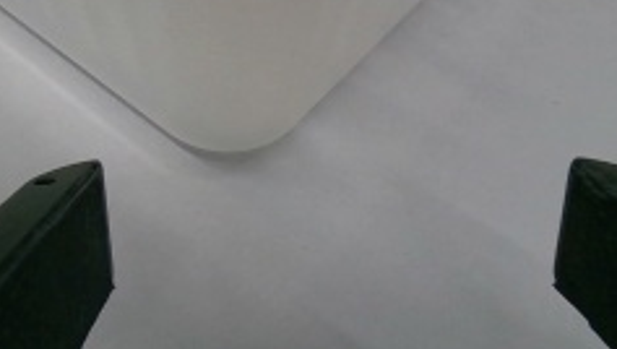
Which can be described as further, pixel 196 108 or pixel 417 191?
pixel 417 191

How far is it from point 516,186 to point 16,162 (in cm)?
13.7

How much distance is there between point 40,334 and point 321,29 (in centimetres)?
8.0

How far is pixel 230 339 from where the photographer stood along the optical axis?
0.128m

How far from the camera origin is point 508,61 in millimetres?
194

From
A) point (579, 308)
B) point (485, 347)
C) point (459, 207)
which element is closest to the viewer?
point (579, 308)

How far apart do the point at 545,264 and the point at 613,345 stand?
6.8cm

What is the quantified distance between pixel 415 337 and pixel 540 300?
0.118ft

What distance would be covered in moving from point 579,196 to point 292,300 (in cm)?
7.0

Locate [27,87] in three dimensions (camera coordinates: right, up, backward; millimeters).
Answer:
(-79, 24, -154)

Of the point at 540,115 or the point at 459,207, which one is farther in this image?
the point at 540,115

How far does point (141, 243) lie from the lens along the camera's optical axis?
136 millimetres

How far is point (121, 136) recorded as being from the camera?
15.1 centimetres

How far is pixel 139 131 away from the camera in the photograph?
0.501 ft

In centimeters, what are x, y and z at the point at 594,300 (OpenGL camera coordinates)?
(4.5, -2.0, -9.1)

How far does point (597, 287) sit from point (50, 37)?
0.462ft

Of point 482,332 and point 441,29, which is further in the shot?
point 441,29

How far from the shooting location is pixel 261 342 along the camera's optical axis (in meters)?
0.129

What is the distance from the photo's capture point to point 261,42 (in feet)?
0.359

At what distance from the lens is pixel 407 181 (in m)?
0.160

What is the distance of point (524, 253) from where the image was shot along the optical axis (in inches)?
6.09

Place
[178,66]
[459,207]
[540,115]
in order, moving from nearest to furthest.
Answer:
1. [178,66]
2. [459,207]
3. [540,115]

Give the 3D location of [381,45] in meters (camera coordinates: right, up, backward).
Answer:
(0.024, 0.043, -0.187)
